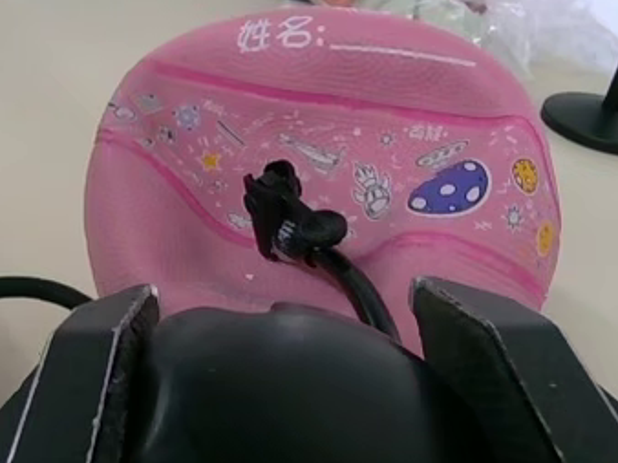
The camera sees the surface at (284, 196) at a depth of 225mm.
The depth of the surface at (397, 28) is 262mm.
In camera coordinates, the small black fitting near (275, 211) has a depth of 226mm.
Seen from the camera, the surface at (123, 211) lies at a depth of 254mm.
Relative to the camera, the black handle near (271, 451) sits at a depth of 64mm.
For the surface at (278, 88) versus the surface at (74, 419), the deeper object is the surface at (278, 88).
